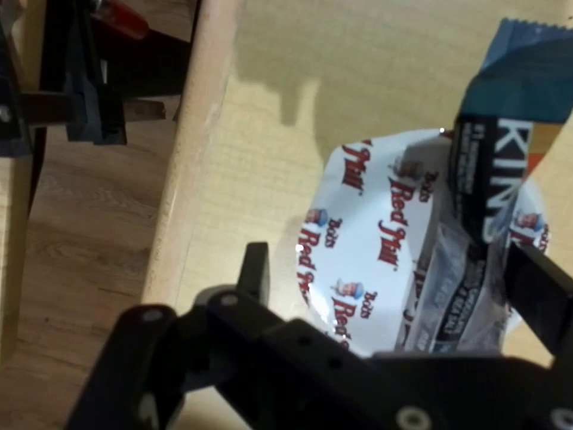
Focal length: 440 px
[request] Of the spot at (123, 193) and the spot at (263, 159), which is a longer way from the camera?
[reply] The more distant is the spot at (123, 193).
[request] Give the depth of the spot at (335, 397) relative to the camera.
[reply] Its depth is about 7.5 cm.
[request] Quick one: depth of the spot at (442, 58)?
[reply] It's roughly 22.1 cm from the lens.
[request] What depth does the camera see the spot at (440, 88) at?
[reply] It's roughly 22.5 cm from the lens.
